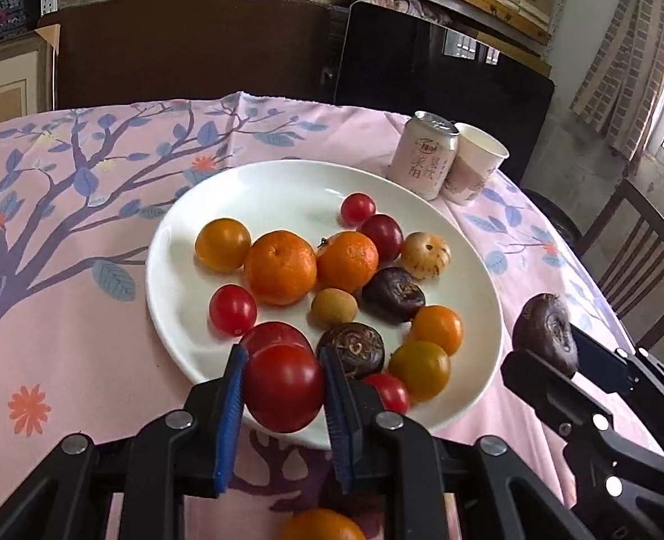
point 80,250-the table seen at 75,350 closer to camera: the table seen at 75,350
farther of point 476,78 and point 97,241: point 476,78
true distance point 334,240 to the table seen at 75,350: 0.18 metres
